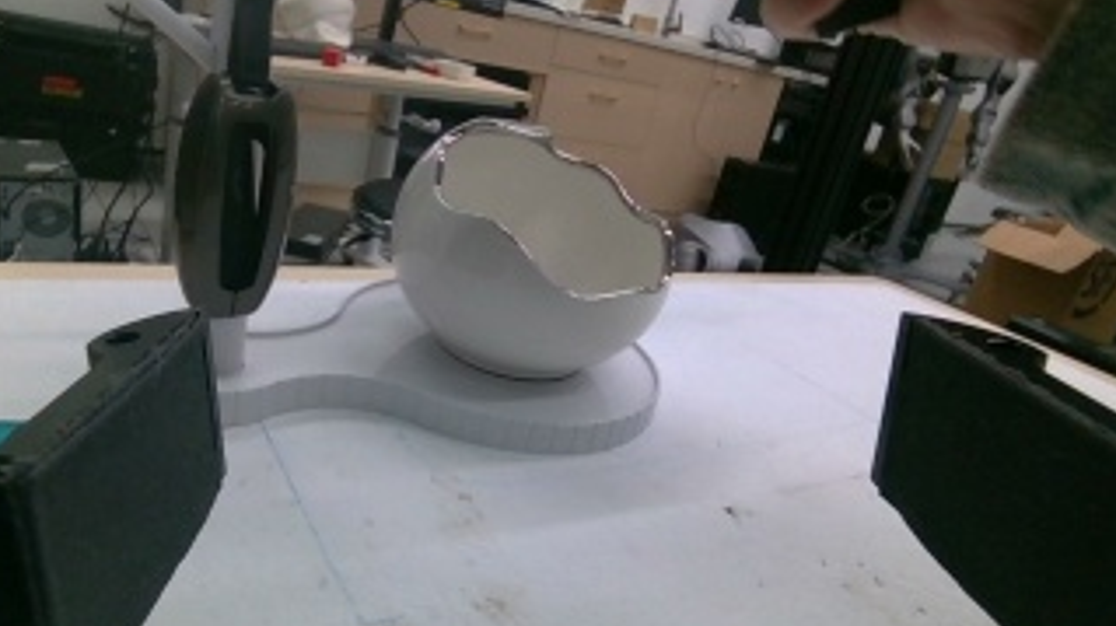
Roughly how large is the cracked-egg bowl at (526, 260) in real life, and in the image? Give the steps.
Physical size ~ 12.7 cm
Edge pixels: (410, 171), (634, 339)
Size in pixels = sqrt((634 - 410)**2 + (339 - 171)**2) = 280 px
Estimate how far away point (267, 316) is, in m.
0.37
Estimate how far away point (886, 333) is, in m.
0.61
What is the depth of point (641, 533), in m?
0.29
